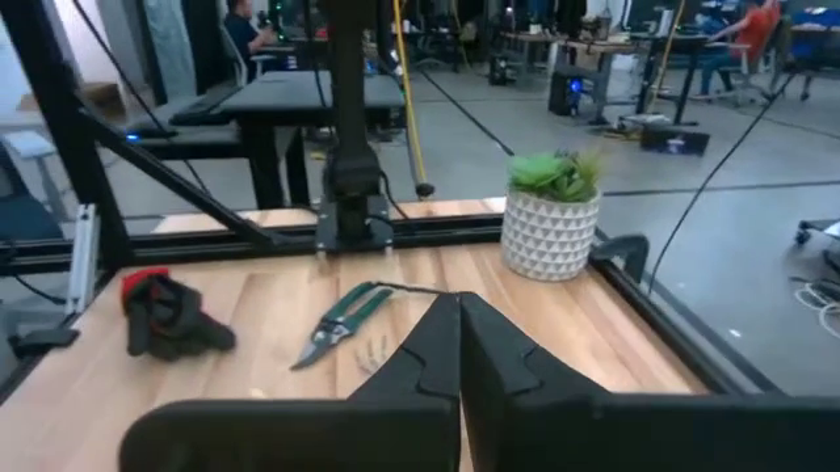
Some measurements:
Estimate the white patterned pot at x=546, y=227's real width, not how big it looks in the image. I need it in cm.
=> 13 cm
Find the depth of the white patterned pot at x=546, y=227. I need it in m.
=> 0.58 m
